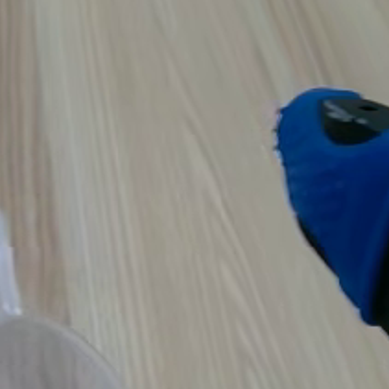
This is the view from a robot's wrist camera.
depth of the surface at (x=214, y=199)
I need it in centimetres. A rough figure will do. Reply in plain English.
I'd say 37 centimeters.
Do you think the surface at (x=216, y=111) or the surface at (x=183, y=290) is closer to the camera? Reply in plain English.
The surface at (x=183, y=290) sits closer.
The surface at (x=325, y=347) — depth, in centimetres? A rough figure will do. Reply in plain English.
About 35 centimeters from the camera.
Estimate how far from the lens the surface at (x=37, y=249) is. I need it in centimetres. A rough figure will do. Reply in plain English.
32 centimeters from the camera.
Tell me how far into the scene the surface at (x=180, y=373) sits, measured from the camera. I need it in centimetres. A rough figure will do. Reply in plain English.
It's 32 centimeters away.
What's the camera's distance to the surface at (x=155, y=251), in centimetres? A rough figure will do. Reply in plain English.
Roughly 34 centimeters from the viewpoint.
